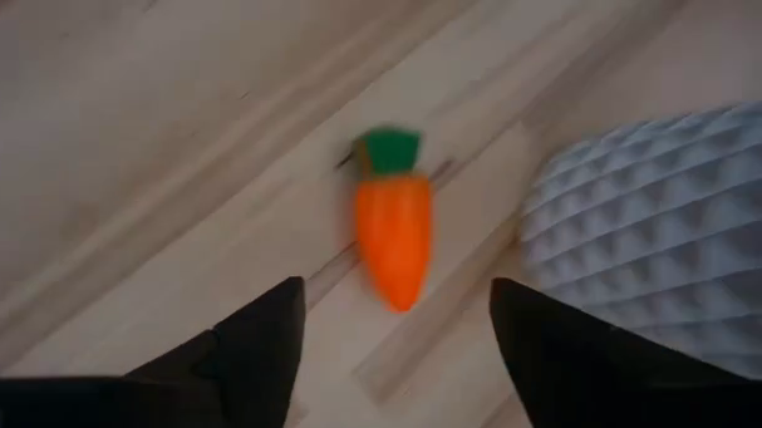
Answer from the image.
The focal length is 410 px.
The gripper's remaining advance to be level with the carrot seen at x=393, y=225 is 8.0 centimetres.
